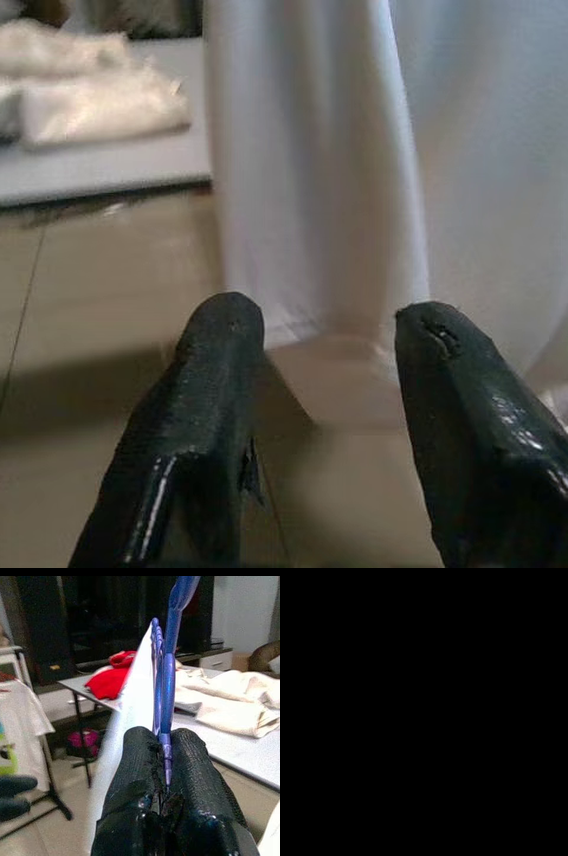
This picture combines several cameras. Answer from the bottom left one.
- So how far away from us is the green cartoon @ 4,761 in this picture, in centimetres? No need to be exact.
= 104
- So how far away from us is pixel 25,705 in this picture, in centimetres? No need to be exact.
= 101
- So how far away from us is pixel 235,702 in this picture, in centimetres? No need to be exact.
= 65
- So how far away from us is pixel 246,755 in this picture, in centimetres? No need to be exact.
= 50
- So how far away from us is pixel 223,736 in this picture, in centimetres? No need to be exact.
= 58
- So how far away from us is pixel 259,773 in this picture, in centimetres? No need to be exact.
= 45
